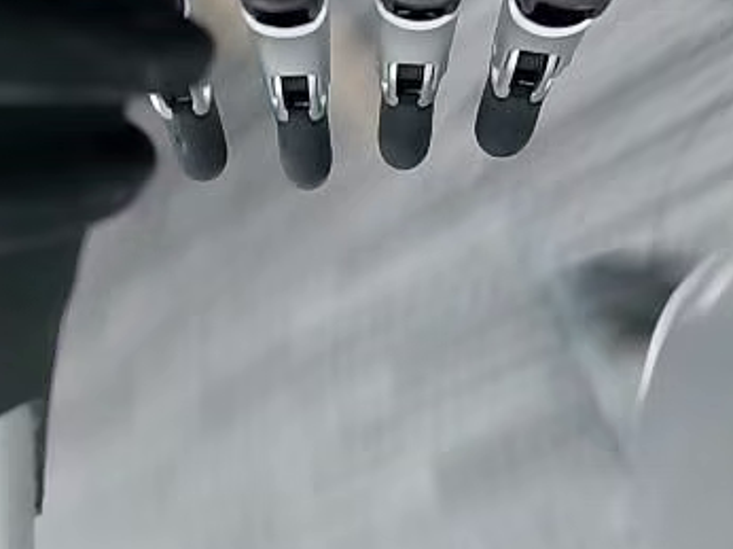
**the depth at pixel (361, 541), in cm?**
The depth is 69.5 cm.

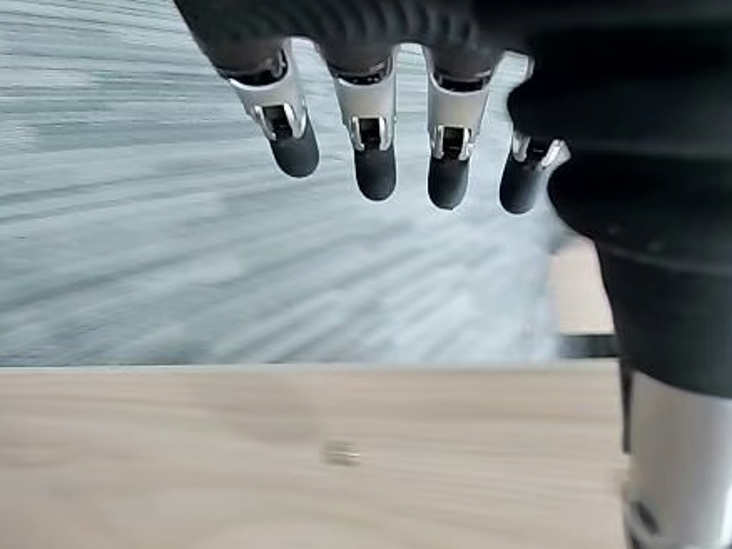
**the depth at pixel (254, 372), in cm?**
The depth is 20.6 cm.

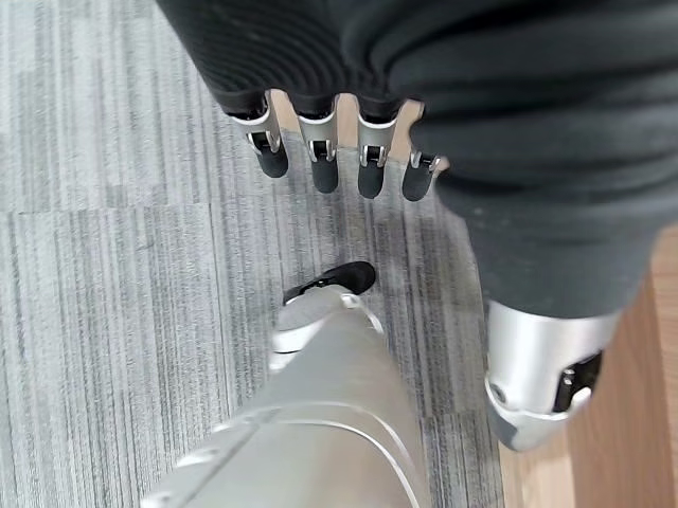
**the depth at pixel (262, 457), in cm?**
The depth is 11.1 cm.

